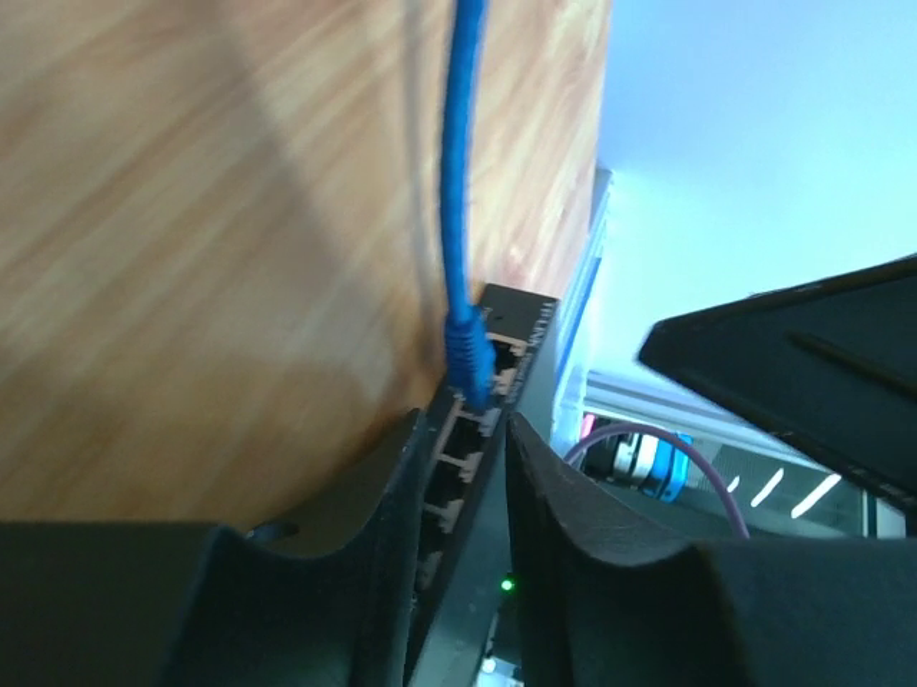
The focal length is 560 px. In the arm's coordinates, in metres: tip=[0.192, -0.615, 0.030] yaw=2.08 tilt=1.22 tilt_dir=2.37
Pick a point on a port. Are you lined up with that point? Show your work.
Port: at (466, 440)
Spot straight below the gripper: (414, 411)
Gap right in the picture ≈ 0.002 m
Gap up in the picture ≈ -0.007 m
Picture right, in the arm's axes = (cos(yaw), sin(yaw)) = (cos(2.08), sin(2.08)) = (-0.487, 0.873)
Picture up, in the arm's axes = (-sin(yaw), cos(yaw)) = (-0.873, -0.487)
Move = gap right · picture right + gap up · picture up = 0.002 · (-0.487, 0.873) + (-0.007) · (-0.873, -0.487) = (0.005, 0.005) m
Target = tip + move = (0.192, -0.615) + (0.005, 0.005) = (0.197, -0.610) m
Distance to move = √(0.005² + 0.005²) = 0.007 m
Lined up (within 0.02 m)? 0.007 < 0.02, so yes
